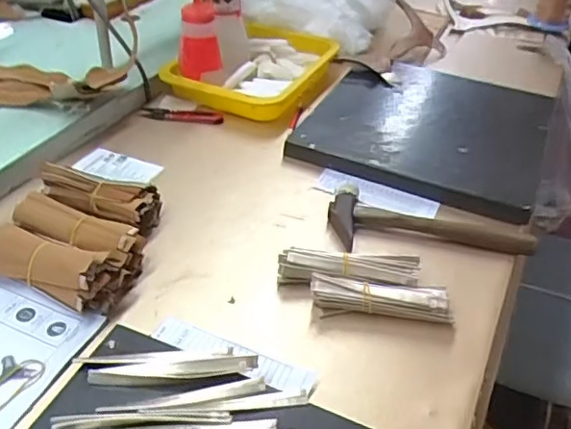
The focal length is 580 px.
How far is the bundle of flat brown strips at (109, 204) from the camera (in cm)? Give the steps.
Edge pixels: (42, 168), (159, 215)
Real span parallel to the image plane ~ 13.4 cm
Span in the image = sqrt((159 - 42)**2 + (215 - 168)**2) = 126 px
Depth = focal length * real span / span in the image = 580 * 13.4 / 126 = 61.7 cm
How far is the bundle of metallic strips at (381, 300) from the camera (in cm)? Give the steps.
Edge pixels: (310, 289), (449, 305)
Real span parallel to the image plane ~ 12.8 cm
Span in the image = sqrt((449 - 310)**2 + (305 - 289)**2) = 140 px
Depth = focal length * real span / span in the image = 580 * 12.8 / 140 = 53.0 cm
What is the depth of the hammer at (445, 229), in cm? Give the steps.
Edge pixels: (332, 200), (531, 254)
Real span parallel to the image plane ~ 22.0 cm
Span in the image = sqrt((531 - 332)**2 + (254 - 200)**2) = 206 px
Depth = focal length * real span / span in the image = 580 * 22.0 / 206 = 61.9 cm
